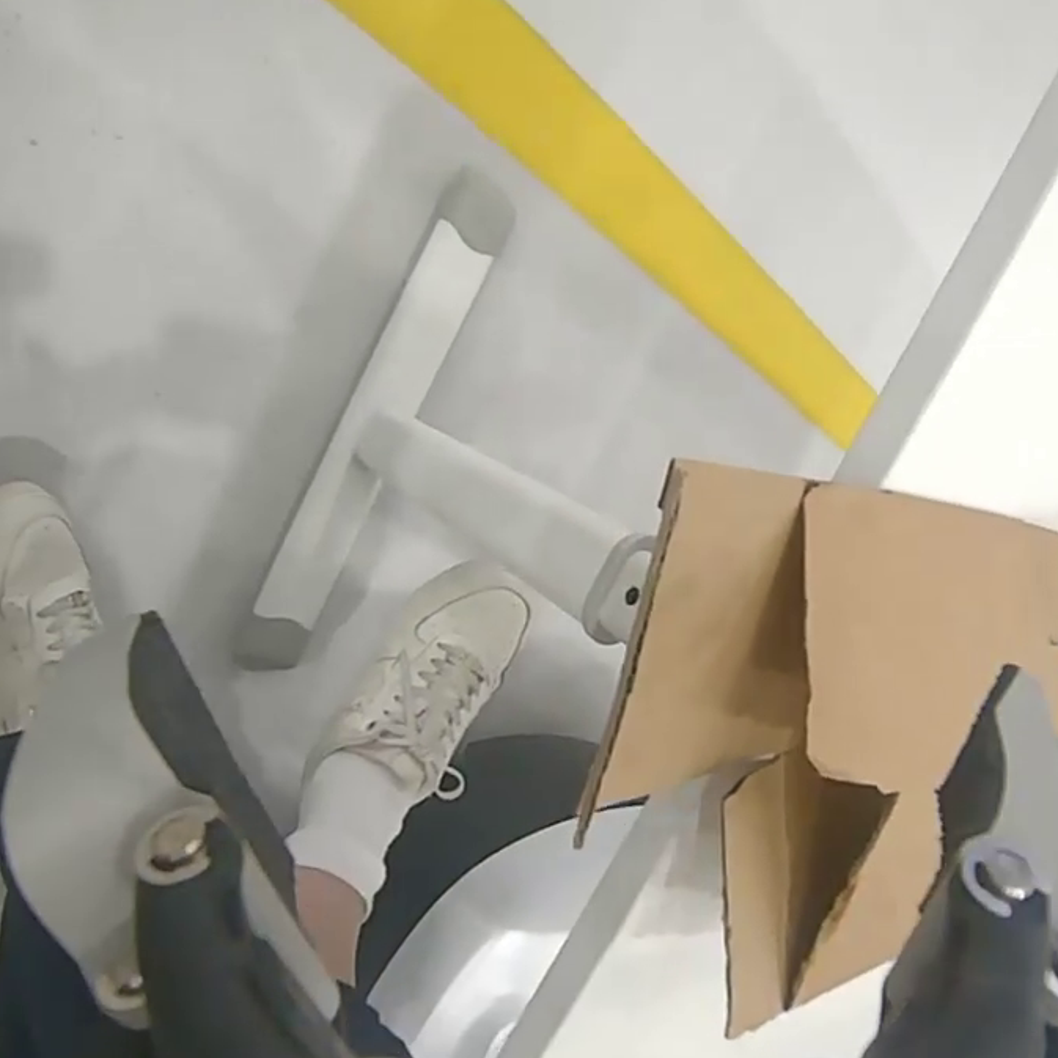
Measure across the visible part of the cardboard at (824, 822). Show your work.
True size ~ 15.3 cm
Edges: (774, 1014), (910, 497)
Size in pixels = sqrt((910 - 774)**2 + (1014 - 497)**2) = 535 px
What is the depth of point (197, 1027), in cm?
6.7
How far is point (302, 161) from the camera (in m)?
0.60
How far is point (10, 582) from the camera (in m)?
0.55
